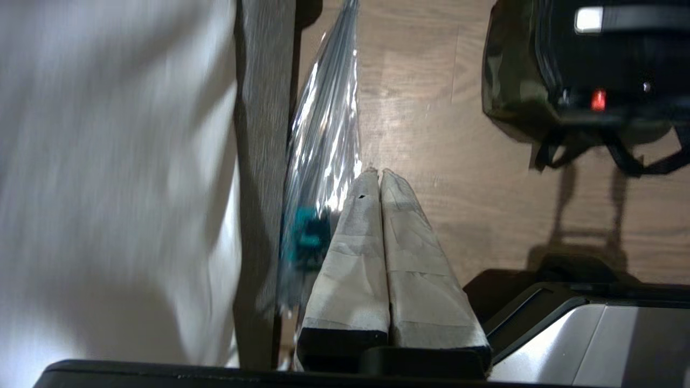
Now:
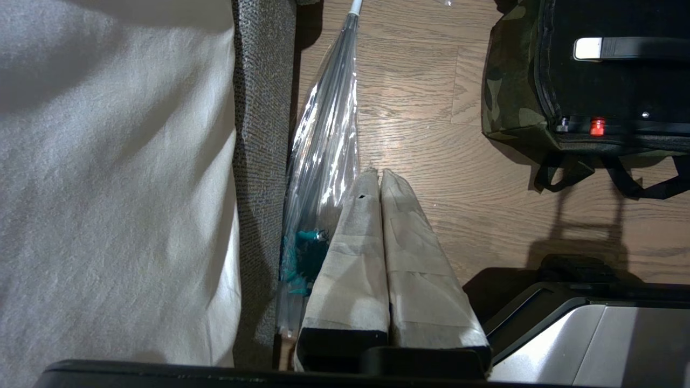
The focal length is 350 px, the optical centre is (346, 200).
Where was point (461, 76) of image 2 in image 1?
[461, 55]
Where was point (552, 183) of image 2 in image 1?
[553, 161]
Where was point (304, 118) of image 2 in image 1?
[304, 98]
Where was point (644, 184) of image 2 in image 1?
[646, 162]
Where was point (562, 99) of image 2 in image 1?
[563, 69]
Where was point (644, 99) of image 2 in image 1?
[645, 70]
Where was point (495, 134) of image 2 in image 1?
[496, 111]
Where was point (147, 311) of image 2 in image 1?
[147, 239]
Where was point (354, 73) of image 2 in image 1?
[355, 52]
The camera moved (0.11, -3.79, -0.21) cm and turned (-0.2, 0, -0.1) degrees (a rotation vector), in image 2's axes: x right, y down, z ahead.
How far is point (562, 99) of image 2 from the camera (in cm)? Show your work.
In image 1: (563, 69)
Lens distortion: small
With the camera's turn undone = (563, 69) rotated by (0.2, 0, 0.1) degrees = (564, 68)
Parallax in y = 68 − 99 = -31 px
Pixels from centre = 68 − 200 = -132 px
Depth = (focal length × move down − pixels from centre × move ahead) ÷ parallax = (350 × (-3.79) − (-132) × (-0.21)) ÷ (-31) = (-1326.5 − 27.72) ÷ (-31) = -1354.22 ÷ (-31) = 43.7 cm
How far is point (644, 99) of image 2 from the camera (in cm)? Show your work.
In image 1: (645, 70)
Lens distortion: small
With the camera's turn undone = (645, 70) rotated by (0.2, 0, 0.1) degrees = (646, 69)
Parallax in y = 69 − 99 = -30 px
Pixels from centre = 69 − 200 = -131 px
Depth = (focal length × move down − pixels from centre × move ahead) ÷ parallax = (350 × (-3.79) − (-131) × (-0.21)) ÷ (-30) = (-1326.5 − 27.51) ÷ (-30) = -1354.01 ÷ (-30) = 45.1 cm
